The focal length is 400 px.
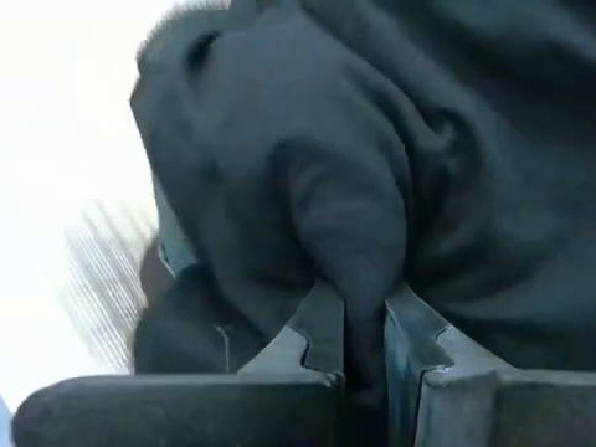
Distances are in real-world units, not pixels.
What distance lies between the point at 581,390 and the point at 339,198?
0.237ft

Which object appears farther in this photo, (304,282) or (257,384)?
(304,282)

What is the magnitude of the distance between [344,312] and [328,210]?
28mm

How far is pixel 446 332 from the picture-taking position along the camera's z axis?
0.07 metres

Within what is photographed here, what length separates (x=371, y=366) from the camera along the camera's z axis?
83mm

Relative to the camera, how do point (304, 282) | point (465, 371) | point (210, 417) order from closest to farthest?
point (210, 417), point (465, 371), point (304, 282)

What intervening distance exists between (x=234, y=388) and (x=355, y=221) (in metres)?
0.07

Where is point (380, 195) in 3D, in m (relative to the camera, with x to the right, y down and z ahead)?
(0.021, -0.007, 0.100)

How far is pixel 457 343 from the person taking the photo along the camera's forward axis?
67mm

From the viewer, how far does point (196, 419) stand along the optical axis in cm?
3.5

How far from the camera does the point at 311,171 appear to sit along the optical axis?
10.4cm

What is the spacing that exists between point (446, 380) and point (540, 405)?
2.1 cm

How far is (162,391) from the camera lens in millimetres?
34

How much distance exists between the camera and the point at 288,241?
0.11 meters

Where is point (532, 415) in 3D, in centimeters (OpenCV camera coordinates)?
(2.1, 1.7, 3.4)

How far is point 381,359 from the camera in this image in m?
0.07

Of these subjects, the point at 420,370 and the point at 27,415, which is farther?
the point at 420,370
